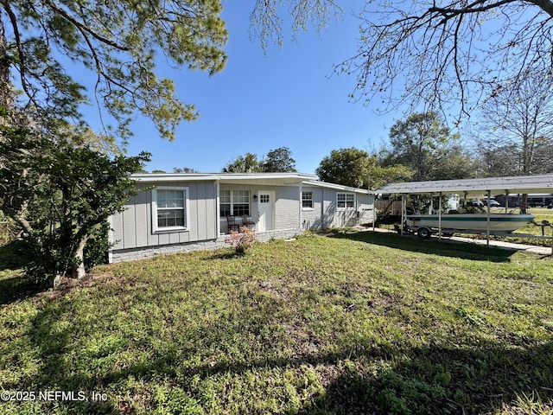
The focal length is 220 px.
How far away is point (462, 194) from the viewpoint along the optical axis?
37.3ft

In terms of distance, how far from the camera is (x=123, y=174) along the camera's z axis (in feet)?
15.1

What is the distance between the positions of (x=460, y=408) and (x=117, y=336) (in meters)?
3.85

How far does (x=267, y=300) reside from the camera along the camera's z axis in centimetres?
395

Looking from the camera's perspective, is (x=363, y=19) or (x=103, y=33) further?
(x=103, y=33)

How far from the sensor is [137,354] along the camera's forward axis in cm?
258

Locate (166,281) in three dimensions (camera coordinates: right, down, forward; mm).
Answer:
(-2404, 1612, 4777)

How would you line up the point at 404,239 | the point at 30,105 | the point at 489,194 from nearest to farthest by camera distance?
the point at 30,105, the point at 489,194, the point at 404,239

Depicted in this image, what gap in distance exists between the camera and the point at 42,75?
5.96 metres

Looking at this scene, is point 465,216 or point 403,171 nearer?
point 465,216

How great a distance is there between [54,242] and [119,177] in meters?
1.66

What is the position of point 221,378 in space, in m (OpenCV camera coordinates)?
(-0.56, 1.76, 2.25)

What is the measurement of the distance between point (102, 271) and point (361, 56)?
7374 millimetres

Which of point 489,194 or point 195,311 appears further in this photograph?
point 489,194

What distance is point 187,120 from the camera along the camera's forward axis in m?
7.38

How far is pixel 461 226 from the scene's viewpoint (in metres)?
9.53

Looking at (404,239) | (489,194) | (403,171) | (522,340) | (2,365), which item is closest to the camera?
(2,365)

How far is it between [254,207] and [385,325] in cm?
776

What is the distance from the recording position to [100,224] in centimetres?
487

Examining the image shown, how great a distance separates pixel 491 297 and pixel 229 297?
478 cm

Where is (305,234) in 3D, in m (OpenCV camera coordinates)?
(1.42, 1.33, 10.71)

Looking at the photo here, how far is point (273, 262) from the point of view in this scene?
6.19 meters

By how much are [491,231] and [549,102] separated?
7.12 meters
